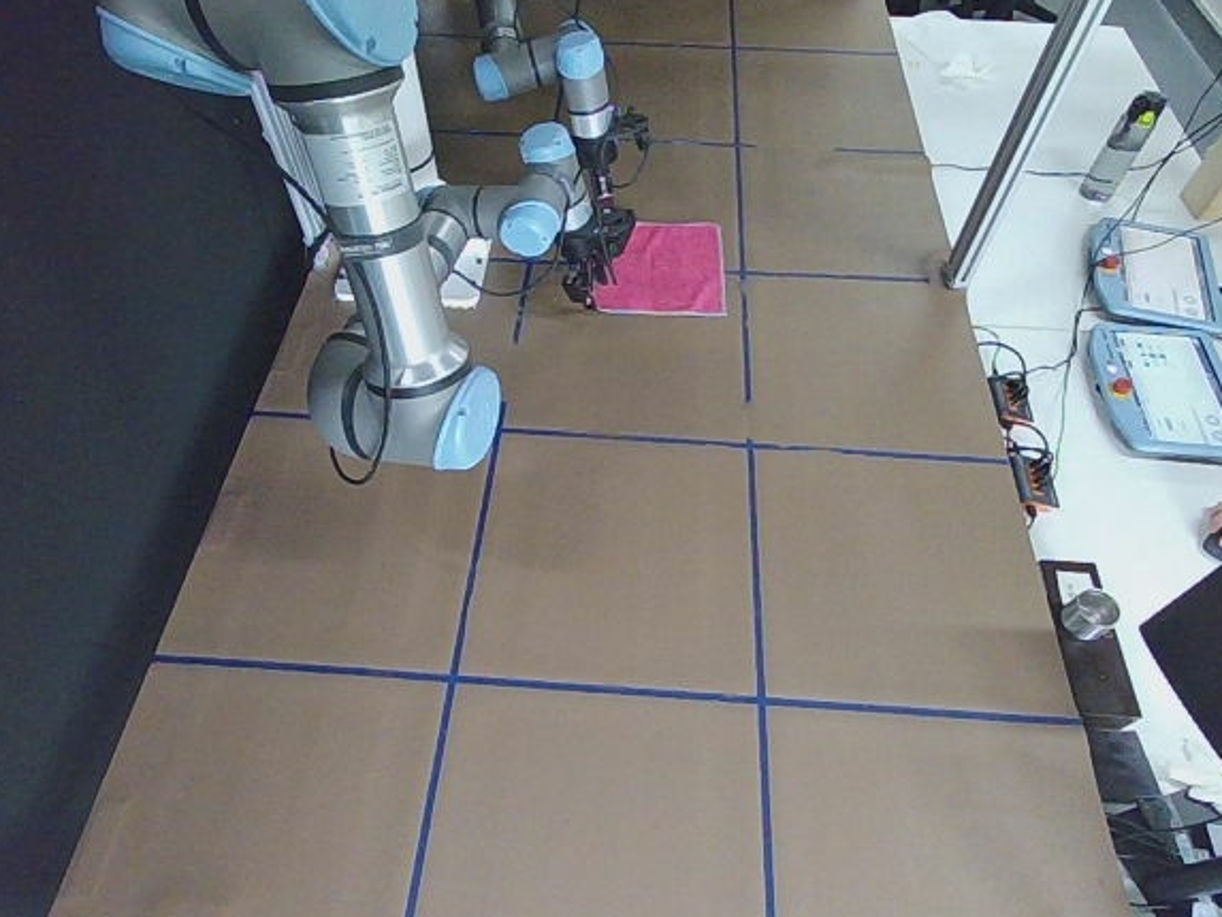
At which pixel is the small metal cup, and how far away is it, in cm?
(1088, 615), 107.7 cm
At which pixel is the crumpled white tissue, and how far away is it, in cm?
(965, 67), 203.8 cm
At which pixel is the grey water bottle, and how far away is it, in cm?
(1135, 124), 162.6 cm
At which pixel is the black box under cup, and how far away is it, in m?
(1101, 685), 1.052 m
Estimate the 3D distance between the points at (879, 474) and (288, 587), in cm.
88.6
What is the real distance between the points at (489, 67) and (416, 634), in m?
0.969
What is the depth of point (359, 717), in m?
0.993
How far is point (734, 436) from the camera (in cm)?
124.7
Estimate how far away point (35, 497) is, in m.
0.918
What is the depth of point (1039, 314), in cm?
154.7
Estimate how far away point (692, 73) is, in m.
1.864
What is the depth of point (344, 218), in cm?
72.5
